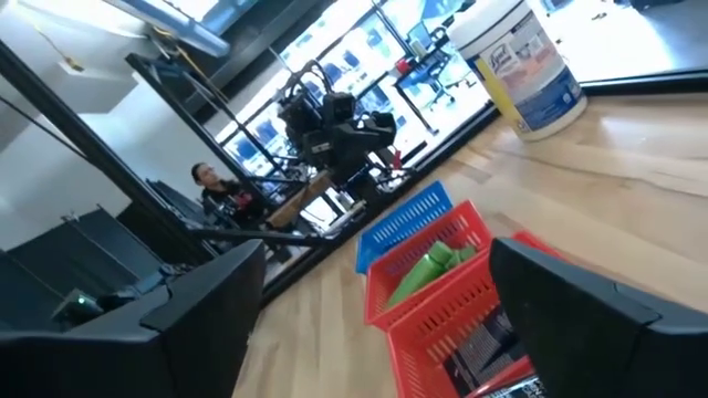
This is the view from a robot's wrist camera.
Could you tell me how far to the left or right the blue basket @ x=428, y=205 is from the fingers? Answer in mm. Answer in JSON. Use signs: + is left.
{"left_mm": -104}

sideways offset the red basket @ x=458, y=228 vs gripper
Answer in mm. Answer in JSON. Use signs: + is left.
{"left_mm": -115}

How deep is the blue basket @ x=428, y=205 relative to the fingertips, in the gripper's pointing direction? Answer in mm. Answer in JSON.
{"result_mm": 408}

